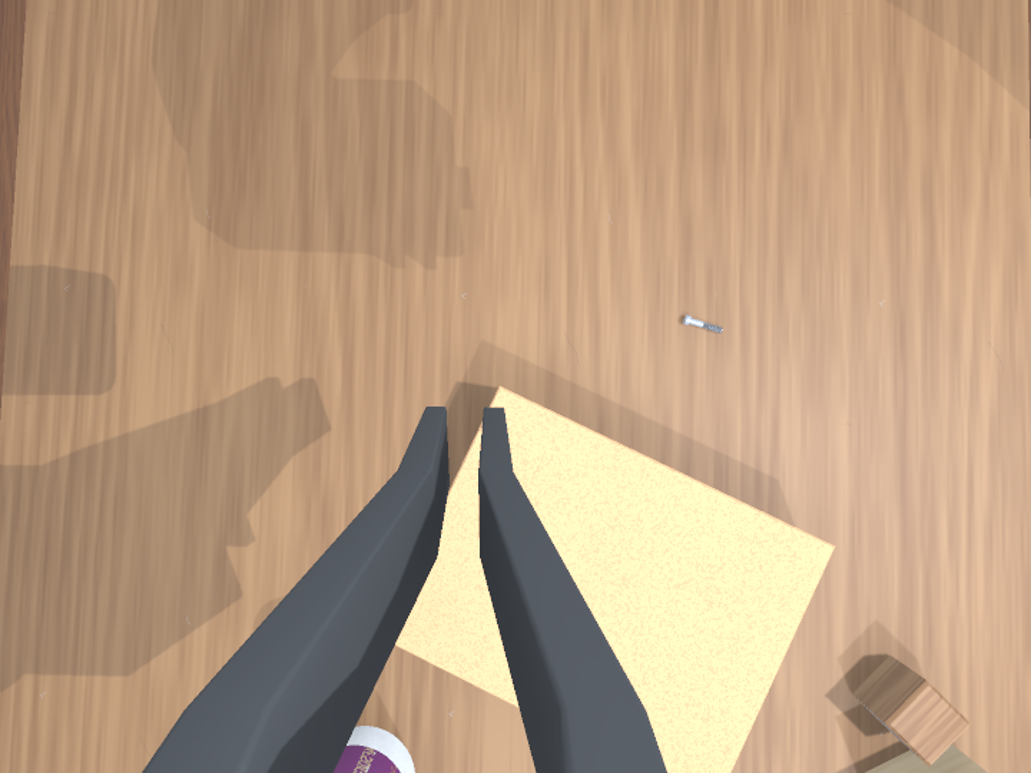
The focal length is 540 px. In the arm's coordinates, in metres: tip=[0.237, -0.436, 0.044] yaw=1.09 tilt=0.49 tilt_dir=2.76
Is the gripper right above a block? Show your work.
Block: at (911, 709)
Going straight down, the gripper lands at: (492, 431)
Gap right in the picture ≈ 0.179 m
Gap up in the picture ≈ -0.115 m
Picture right, in the arm's axes = (cos(yaw), sin(yaw)) = (cos(1.09), sin(1.09)) = (0.462, 0.887)
Picture up, in the arm's axes = (-sin(yaw), cos(yaw)) = (-0.887, 0.462)
Move = gap right · picture right + gap up · picture up = 0.179 · (0.462, 0.887) + (-0.115) · (-0.887, 0.462) = (0.185, 0.106) m
Target = tip + move = (0.237, -0.436) + (0.185, 0.106) = (0.422, -0.330) m
Length of the move = √(0.185² + 0.106²) = 0.213 m
Lined up (within 0.02 m)? 0.213 ≥ 0.02, so no
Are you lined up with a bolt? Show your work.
Bolt: at (702, 324)
Going straight down, the gripper lands at: (492, 431)
Gap right in the picture ≈ 0.098 m
Gap up in the picture ≈ 0.051 m
Picture right, in the arm's axes = (cos(yaw), sin(yaw)) = (cos(1.09), sin(1.09)) = (0.462, 0.887)
Picture up, in the arm's axes = (-sin(yaw), cos(yaw)) = (-0.887, 0.462)
Move = gap right · picture right + gap up · picture up = 0.098 · (0.462, 0.887) + 0.051 · (-0.887, 0.462) = (0.000, 0.110) m
Target = tip + move = (0.237, -0.436) + (0.000, 0.110) = (0.237, -0.326) m
Length of the move = √(0.000² + 0.110²) = 0.110 m
Lined up (within 0.02 m)? 0.110 ≥ 0.02, so no
